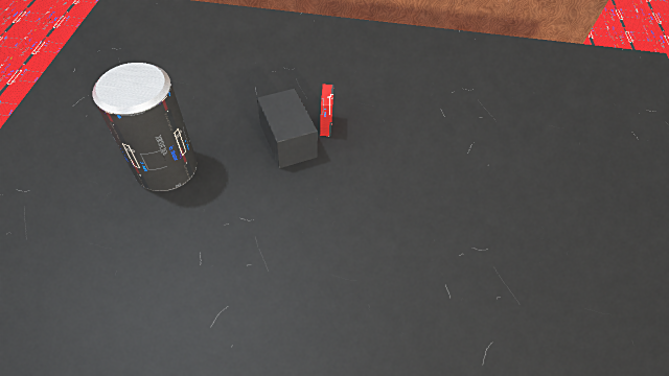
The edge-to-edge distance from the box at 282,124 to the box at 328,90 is 1.6 cm.
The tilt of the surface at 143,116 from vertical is 1°.
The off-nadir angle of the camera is 36°.
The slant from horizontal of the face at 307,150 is 90°.
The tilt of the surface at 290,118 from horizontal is 0°.
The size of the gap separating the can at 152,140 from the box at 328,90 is 14.4 cm.
